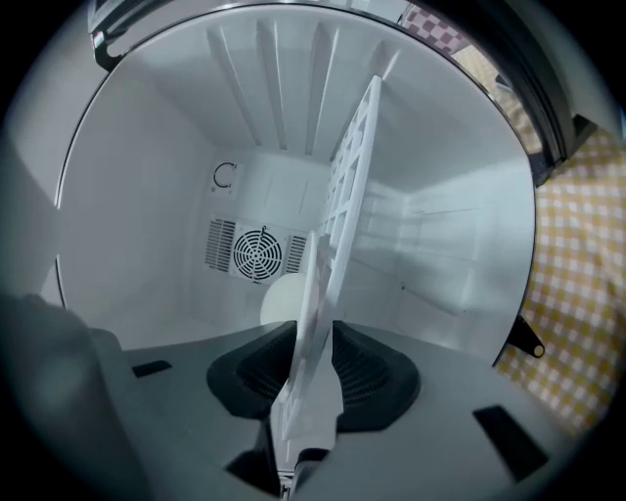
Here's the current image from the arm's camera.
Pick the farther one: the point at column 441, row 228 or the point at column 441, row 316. The more distant is the point at column 441, row 228.
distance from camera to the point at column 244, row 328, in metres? Maybe 0.251 m.
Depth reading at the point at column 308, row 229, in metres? Somewhere near 0.240 m.
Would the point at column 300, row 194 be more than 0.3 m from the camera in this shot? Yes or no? No
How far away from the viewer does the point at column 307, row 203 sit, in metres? Its depth is about 0.235 m.
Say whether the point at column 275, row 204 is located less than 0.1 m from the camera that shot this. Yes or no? No
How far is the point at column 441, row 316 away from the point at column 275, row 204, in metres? 0.290 m or so.
